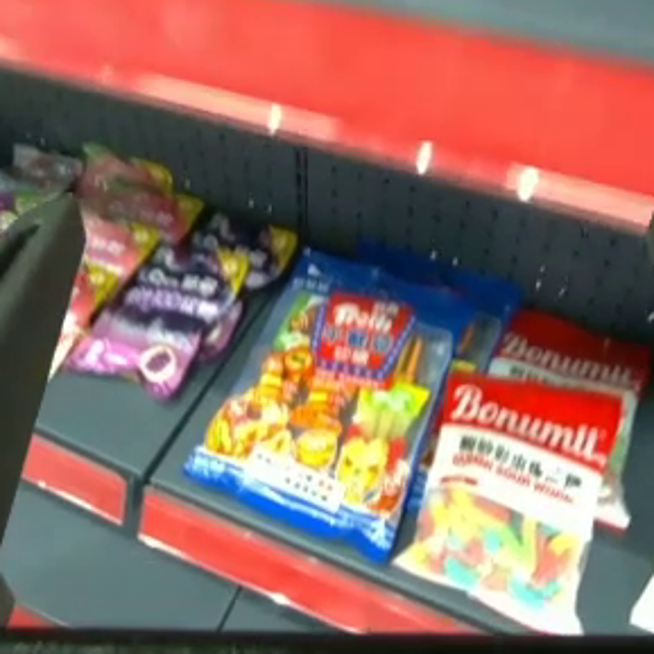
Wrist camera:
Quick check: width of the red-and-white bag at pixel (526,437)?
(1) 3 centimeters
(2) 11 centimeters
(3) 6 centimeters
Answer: 2
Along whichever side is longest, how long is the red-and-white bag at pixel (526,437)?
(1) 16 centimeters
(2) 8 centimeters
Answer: 1
